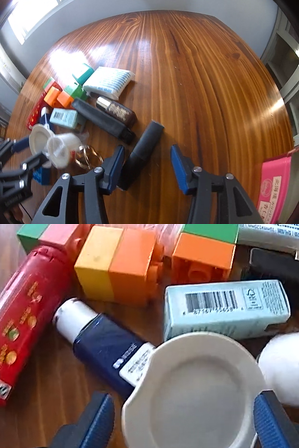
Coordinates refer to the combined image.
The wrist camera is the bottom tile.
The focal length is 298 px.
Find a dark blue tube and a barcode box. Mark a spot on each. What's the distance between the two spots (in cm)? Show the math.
Dark blue tube: at (105, 344), depth ≈ 13.6 cm
Barcode box: at (225, 308), depth ≈ 14.5 cm
Gap across the image ≈ 6.0 cm
Depth gap = 14.5 - 13.6 = 0.9 cm
Total distance = √(gap across the image² + depth gap²) = √(6.0² + 0.9²) = 6.1 cm
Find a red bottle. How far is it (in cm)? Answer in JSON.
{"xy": [13, 318], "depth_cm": 13.4}
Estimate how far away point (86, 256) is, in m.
0.15
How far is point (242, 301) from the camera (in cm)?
14.8
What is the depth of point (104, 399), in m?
0.10
